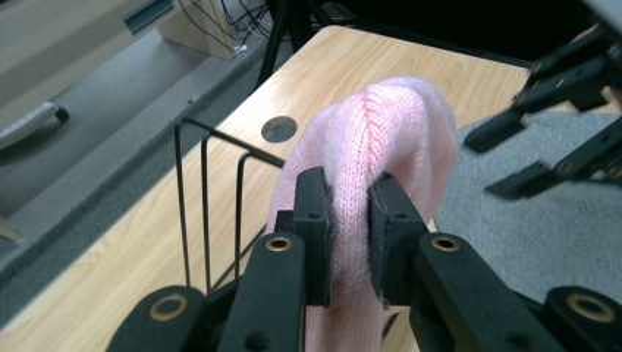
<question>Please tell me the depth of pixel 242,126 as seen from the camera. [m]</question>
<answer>0.445 metres.</answer>
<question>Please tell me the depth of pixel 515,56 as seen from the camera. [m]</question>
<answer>1.145 metres.</answer>
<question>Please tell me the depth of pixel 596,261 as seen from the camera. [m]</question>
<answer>0.276 metres.</answer>
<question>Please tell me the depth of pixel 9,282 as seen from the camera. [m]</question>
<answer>1.041 metres.</answer>
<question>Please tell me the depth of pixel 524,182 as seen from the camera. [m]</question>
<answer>0.204 metres.</answer>
